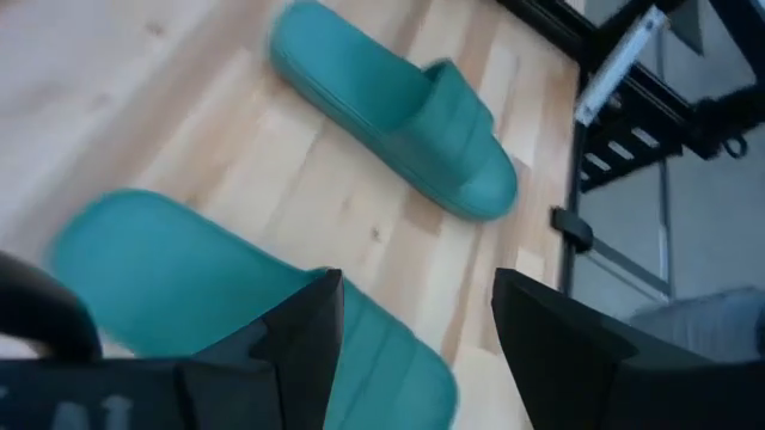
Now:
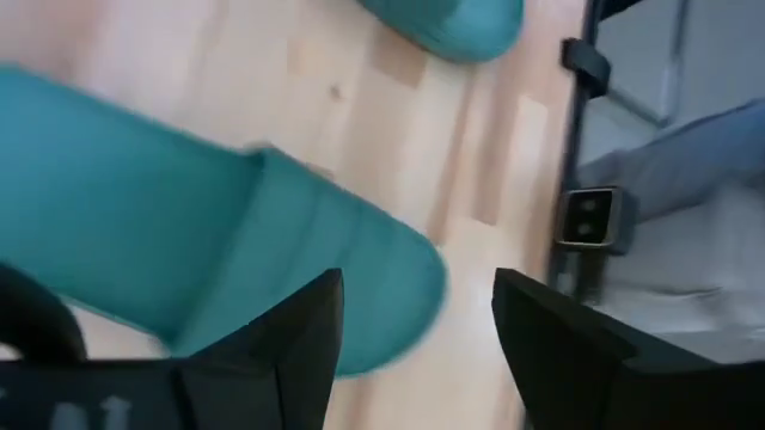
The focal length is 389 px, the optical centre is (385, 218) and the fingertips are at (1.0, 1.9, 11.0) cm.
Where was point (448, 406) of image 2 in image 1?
out of view
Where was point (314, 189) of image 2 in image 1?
[360, 304]
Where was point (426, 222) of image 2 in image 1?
[441, 347]
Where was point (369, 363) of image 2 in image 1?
out of view
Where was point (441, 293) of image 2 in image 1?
[454, 407]
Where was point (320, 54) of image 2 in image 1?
[367, 204]
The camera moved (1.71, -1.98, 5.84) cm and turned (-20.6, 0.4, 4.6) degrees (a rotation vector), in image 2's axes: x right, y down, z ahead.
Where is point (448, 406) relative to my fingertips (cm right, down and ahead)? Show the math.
Same point in image 1: out of view, so can't triangulate
Depth by eye ≈ 27.2 cm
Right of the camera ≈ 4.5 cm
Down from the camera ≈ 13.3 cm
From the fingertips = (right, down, depth) − fingertips = (4.5, 13.3, 27.2) − (1.0, 1.9, 11.0) = (3.5, 11.4, 16.2) cm
Is that point where the fingertips would close? no
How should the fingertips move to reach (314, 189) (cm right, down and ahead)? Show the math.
Same point in image 1: (360, 304)
Lens distortion: small
Without the rotation = (360, 304) rotated by (20.6, -0.4, -4.6) degrees = (359, 164)
Shift in x = 359 − 314 = 45 px
Pixels from centre = 359 − 385 = -26 px
Depth = (focal length × move right − pixels from centre × move ahead) ÷ shift = (389 × 1.71 − (-26) × 5.84) ÷ 45 = (665.19 − (-151.84)) ÷ 45 = 817.03 ÷ 45 = 18.2 cm
Right of the camera = (x − centre x) × depth ÷ focal length = (314 − 385) × 18.2 ÷ 389 = -3.3 cm
Down from the camera = (y − centre y) × depth ÷ focal length = (189 − 218) × 18.2 ÷ 389 = -1.4 cm
From the fingertips = (right, down, depth) − fingertips = (-3.3, -1.4, 18.2) − (1.0, 1.9, 11.0) = (-4.3, -3.3, 7.2) cm
Is that point where the fingertips would close? no
